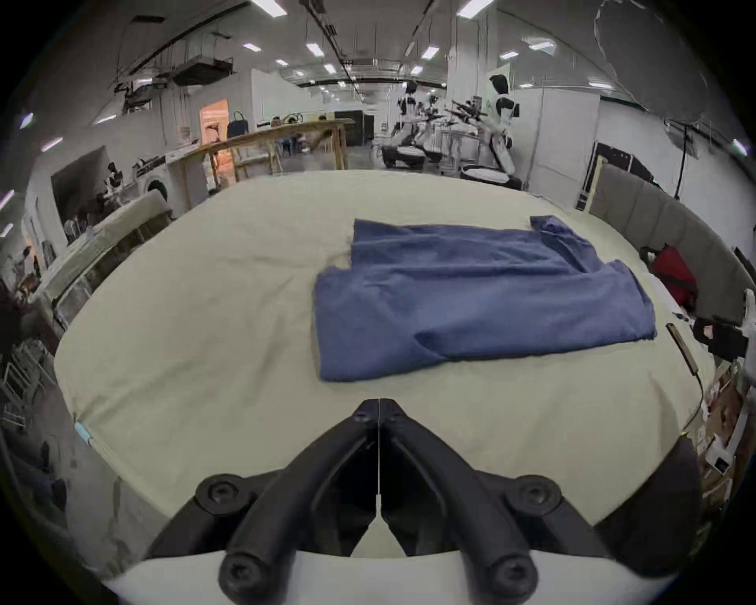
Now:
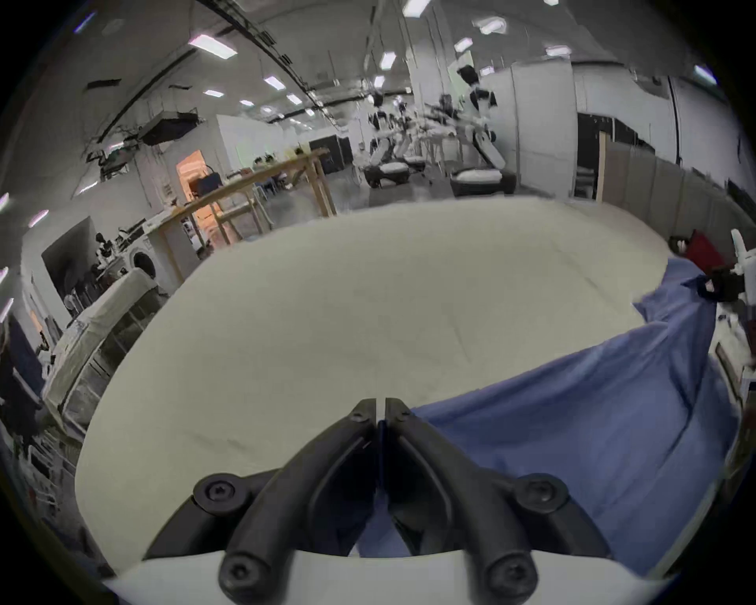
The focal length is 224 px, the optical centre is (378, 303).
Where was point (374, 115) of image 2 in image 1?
[404, 100]
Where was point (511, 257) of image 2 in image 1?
[486, 211]
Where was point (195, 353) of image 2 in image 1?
[225, 228]
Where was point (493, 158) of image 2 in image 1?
[504, 162]
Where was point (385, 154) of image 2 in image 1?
[406, 138]
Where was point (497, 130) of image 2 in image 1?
[515, 138]
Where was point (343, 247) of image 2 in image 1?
[358, 186]
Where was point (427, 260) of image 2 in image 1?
[421, 200]
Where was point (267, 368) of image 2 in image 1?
[292, 231]
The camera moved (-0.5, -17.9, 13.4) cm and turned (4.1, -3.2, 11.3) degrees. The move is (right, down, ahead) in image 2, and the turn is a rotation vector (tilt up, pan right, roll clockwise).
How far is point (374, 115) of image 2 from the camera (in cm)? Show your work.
Match in image 1: (404, 100)
Lens distortion: too large to triangulate
Depth ≈ 254.2 cm
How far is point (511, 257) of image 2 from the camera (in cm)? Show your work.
Match in image 1: (486, 211)
Lens distortion: too large to triangulate
Depth ≈ 42.6 cm
